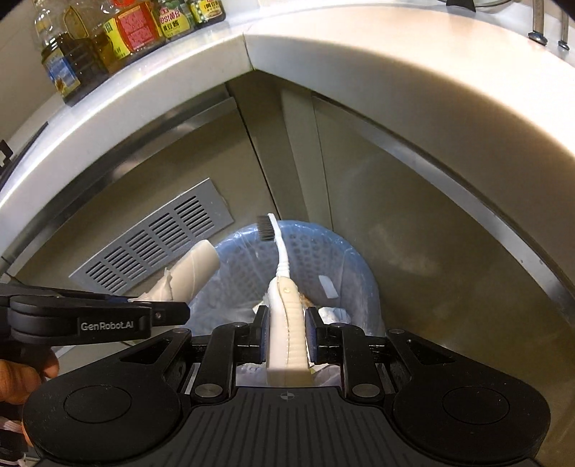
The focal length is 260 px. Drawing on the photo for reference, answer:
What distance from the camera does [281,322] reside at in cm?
12.5

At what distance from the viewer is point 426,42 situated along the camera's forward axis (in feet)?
0.31

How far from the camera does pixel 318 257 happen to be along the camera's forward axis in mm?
367

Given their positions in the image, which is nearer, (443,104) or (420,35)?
(443,104)

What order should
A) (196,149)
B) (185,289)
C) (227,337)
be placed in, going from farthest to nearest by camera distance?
(196,149), (185,289), (227,337)

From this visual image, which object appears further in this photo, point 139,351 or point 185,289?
point 185,289

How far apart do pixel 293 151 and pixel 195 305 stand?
9.09 inches

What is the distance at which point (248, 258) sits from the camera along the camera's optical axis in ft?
1.25

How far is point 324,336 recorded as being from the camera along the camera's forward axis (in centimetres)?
9.8

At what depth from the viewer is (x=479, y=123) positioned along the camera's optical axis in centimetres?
6.4

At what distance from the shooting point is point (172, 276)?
0.710 feet

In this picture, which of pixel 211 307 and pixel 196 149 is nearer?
pixel 196 149

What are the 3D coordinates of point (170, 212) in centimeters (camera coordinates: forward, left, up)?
(29.2, 13.4, 4.2)

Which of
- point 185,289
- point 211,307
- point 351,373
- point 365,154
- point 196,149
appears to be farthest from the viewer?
point 211,307

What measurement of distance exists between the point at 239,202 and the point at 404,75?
0.28m

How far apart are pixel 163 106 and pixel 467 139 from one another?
0.725 feet

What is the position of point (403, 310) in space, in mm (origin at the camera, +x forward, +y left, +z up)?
(256, -122, -64)

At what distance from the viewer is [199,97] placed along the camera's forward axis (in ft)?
0.71

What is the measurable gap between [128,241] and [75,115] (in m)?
0.18

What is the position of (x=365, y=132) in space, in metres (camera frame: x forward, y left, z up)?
(0.164, -0.054, 0.078)

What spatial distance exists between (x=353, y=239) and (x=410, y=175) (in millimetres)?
156

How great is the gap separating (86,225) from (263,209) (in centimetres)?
23.1

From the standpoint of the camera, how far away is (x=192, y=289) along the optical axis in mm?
225
